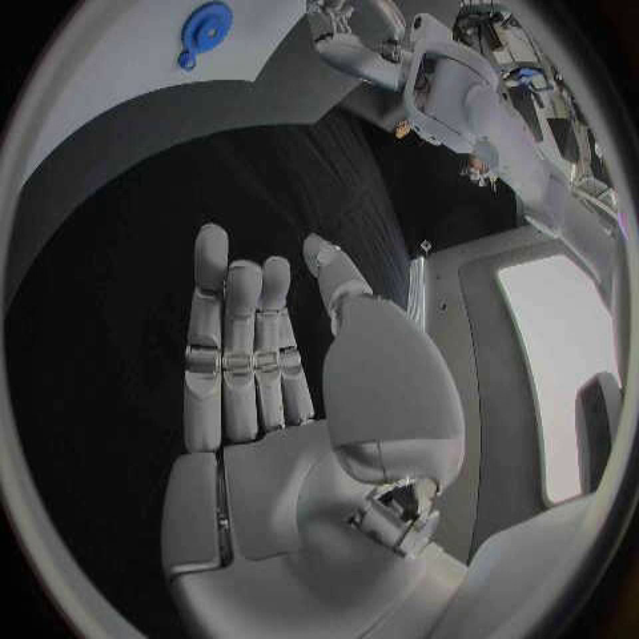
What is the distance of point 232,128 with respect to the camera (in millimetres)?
303
